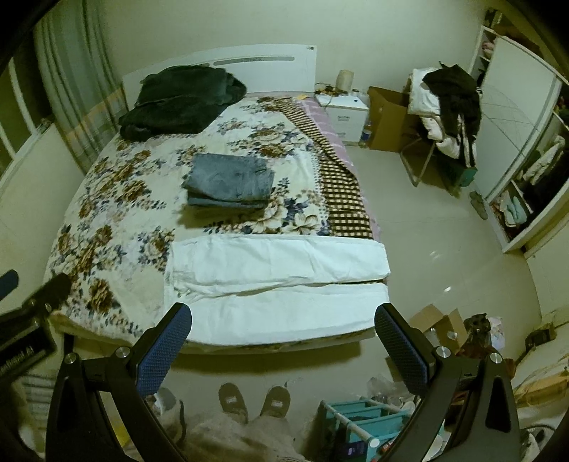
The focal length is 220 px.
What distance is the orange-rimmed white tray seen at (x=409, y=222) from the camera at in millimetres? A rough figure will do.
not in view
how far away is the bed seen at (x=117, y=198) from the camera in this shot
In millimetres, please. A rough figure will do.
948
